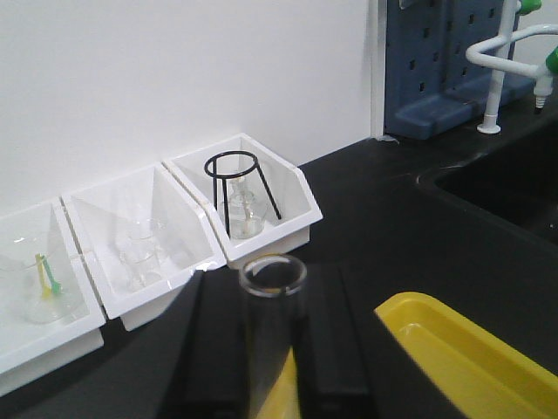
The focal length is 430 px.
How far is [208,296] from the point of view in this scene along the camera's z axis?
0.329 feet

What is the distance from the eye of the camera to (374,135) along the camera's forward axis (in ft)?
3.05

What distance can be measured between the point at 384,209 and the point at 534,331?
0.28 m

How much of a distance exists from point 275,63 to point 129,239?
0.38 meters

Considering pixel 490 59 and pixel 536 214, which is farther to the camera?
pixel 536 214

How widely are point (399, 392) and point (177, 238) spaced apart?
0.61 metres

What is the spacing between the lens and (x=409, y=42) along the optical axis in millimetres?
847

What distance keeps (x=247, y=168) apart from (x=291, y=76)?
22.3 cm

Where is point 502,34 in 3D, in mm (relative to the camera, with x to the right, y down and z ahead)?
(423, -284, 790)

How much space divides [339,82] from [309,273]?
0.78m

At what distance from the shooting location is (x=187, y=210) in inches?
22.96

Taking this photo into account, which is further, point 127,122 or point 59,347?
point 127,122

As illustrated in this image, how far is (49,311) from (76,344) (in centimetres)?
10.0

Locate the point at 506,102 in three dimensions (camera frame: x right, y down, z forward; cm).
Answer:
(52.3, -19.5, 96.4)

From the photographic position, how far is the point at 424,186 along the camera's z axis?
0.75m

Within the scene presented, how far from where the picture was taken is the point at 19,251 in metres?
0.61

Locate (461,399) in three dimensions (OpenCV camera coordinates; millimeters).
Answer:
(190, 207, 431)

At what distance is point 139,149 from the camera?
0.67 metres

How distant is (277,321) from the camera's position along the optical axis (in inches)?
3.67

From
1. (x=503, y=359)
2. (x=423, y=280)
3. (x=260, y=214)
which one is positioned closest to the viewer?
(x=503, y=359)

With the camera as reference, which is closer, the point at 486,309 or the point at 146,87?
the point at 486,309

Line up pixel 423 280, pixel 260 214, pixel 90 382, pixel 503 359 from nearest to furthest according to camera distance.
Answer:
pixel 90 382 → pixel 503 359 → pixel 423 280 → pixel 260 214

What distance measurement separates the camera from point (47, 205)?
0.62 metres
